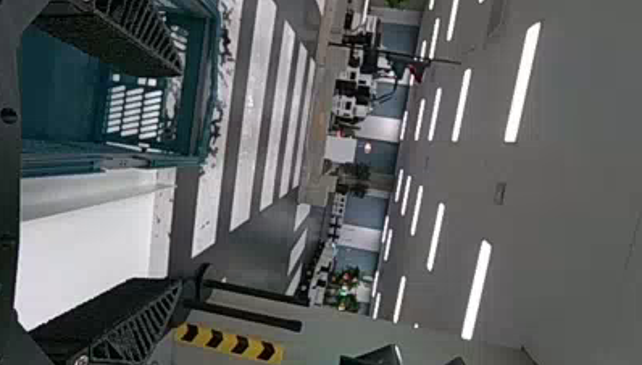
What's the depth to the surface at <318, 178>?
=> 752.5 centimeters
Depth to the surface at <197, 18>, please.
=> 44.1 centimeters
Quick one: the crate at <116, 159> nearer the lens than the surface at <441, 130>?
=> Yes
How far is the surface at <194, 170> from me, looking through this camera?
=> 239.2 centimeters
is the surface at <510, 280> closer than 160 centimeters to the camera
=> No
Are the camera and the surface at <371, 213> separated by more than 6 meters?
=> Yes
